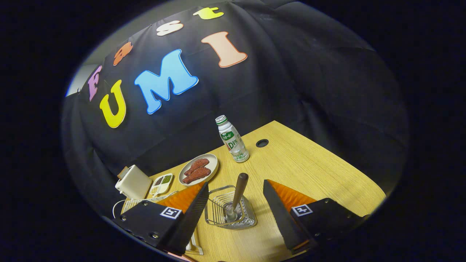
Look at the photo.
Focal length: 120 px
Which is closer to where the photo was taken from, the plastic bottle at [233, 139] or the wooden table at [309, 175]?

The wooden table.

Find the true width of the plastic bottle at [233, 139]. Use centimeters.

Approx. 6.3 cm.

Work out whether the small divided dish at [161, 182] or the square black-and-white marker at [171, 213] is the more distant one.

The small divided dish.

